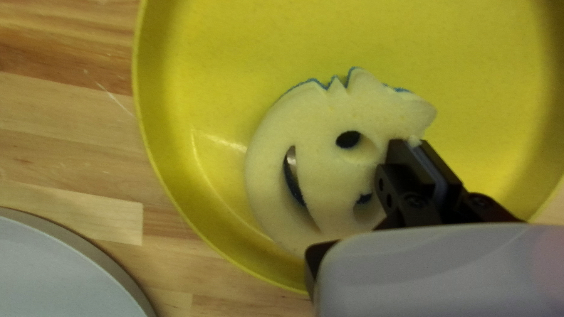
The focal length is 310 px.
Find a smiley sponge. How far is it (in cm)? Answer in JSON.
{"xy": [333, 122], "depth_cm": 15.2}
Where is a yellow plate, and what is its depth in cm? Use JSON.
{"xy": [468, 51], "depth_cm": 18.0}
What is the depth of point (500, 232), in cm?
7.7
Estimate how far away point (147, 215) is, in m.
0.215
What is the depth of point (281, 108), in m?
0.157
